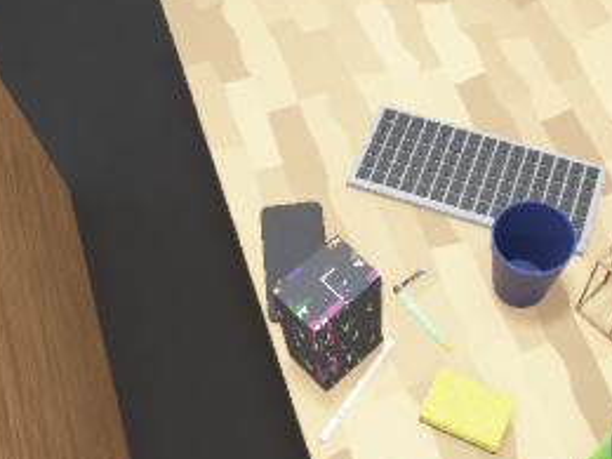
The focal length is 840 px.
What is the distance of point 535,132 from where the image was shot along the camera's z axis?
41.82 inches

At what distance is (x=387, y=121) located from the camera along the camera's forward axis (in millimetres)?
1069

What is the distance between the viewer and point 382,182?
3.357ft

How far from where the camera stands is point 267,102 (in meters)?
1.121

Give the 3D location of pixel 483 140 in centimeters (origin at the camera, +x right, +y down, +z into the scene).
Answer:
(22.4, -11.3, 104.2)

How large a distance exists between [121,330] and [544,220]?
125.7 cm

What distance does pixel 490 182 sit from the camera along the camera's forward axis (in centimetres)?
101.0

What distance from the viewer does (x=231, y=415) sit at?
5.939 ft

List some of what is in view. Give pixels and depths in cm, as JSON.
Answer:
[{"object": "box", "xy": [330, 311], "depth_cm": 77.9}, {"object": "sponge", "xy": [467, 410], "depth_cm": 85.8}]

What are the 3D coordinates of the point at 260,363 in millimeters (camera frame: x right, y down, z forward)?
(-98, 296, 1864)

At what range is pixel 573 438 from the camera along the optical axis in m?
0.858

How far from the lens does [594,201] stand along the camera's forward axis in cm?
98.7
